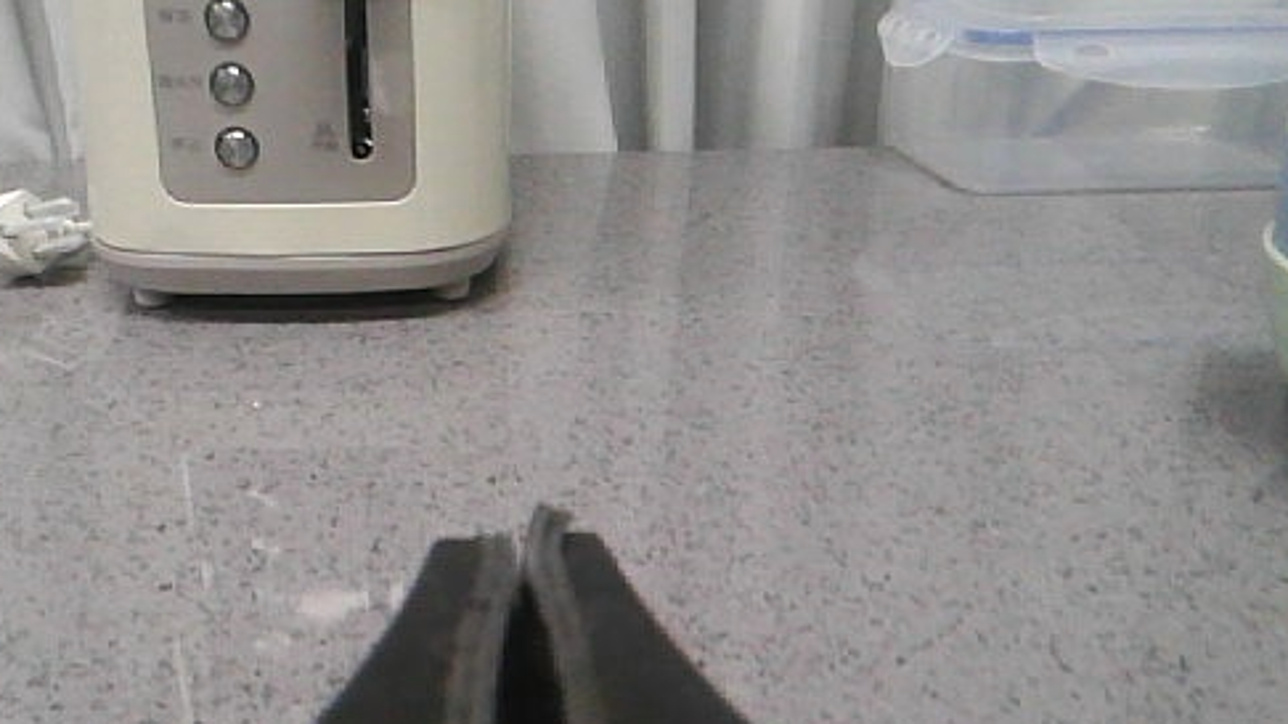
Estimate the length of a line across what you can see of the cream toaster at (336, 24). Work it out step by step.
Actual size ≈ 14.0 cm
Edge pixels: (71, 26), (503, 23)
Apparent size = sqrt((503 - 71)^2 + (26 - 23)^2) = 432 px
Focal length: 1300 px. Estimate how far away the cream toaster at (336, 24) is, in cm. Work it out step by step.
Distance from the camera = focal length * actual size / apparent size = 1300 * 14.0 / 432 = 42.1 cm
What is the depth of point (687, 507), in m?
0.328
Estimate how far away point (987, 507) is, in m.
0.328
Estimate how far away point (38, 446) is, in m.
0.363
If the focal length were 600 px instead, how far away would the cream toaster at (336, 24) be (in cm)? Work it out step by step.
Distance from the camera = focal length * actual size / apparent size = 600 * 14.0 / 432 = 19.4 cm
